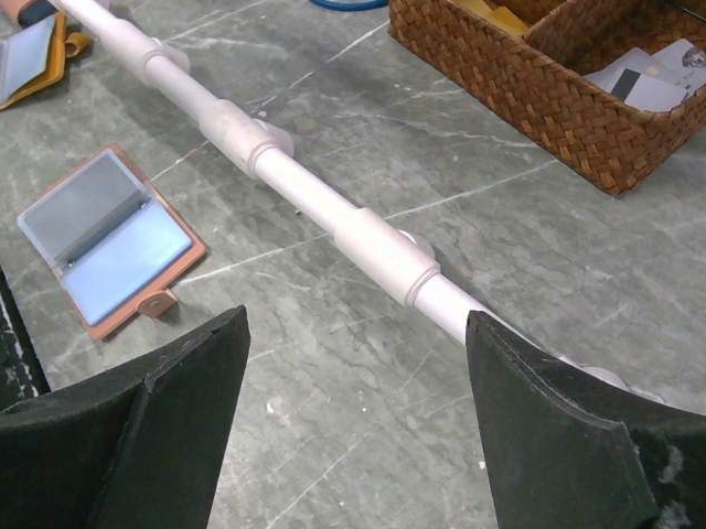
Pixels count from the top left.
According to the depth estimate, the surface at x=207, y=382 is 11.5 centimeters from the camera.
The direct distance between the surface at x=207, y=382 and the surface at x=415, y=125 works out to 32.7 centimeters.
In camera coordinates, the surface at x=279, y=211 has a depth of 38.4 centimeters.
